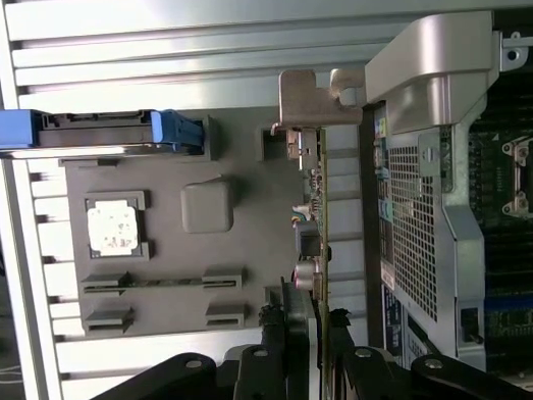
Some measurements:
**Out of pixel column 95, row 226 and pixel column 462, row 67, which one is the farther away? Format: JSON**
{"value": "pixel column 95, row 226"}

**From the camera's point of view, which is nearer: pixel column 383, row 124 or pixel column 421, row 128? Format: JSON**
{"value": "pixel column 421, row 128"}

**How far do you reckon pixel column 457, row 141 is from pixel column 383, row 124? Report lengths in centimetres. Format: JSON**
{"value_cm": 11.2}

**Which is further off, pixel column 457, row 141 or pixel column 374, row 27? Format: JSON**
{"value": "pixel column 374, row 27"}

